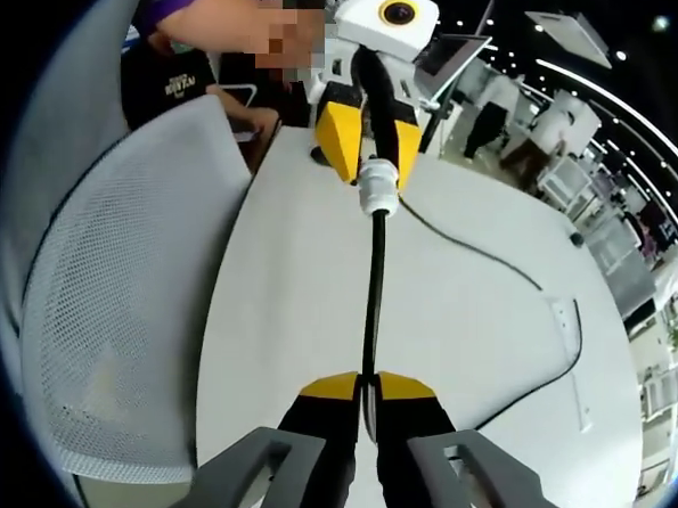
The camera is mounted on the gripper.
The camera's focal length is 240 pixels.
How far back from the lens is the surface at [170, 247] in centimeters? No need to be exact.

23

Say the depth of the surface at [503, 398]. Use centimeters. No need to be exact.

22

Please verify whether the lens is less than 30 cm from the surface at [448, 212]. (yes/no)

No.

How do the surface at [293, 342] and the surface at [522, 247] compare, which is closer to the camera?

surface at [293, 342]

